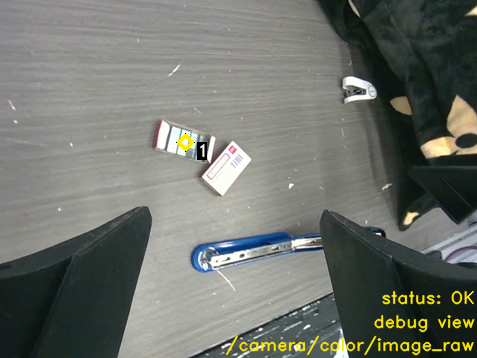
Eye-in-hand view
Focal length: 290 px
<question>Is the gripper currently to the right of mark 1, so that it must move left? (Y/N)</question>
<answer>Y</answer>
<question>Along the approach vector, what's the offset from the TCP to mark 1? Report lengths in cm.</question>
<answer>19.8 cm along the approach axis.</answer>
